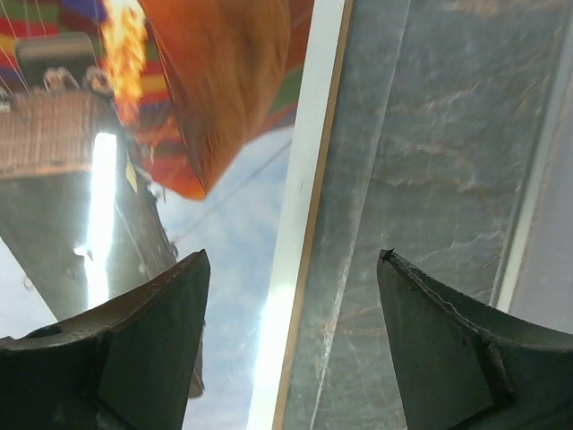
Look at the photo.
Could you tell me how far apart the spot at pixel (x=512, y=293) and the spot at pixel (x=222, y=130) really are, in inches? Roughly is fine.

Roughly 8 inches.

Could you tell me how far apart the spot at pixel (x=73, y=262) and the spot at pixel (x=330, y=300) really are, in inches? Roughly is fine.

Roughly 6 inches.

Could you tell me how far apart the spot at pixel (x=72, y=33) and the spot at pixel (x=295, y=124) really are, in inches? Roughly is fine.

Roughly 5 inches.

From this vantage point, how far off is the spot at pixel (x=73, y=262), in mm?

About 231 millimeters from the camera.

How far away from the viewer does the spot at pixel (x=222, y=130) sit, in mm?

About 219 millimeters from the camera.

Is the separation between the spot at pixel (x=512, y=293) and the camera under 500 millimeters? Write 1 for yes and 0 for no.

1

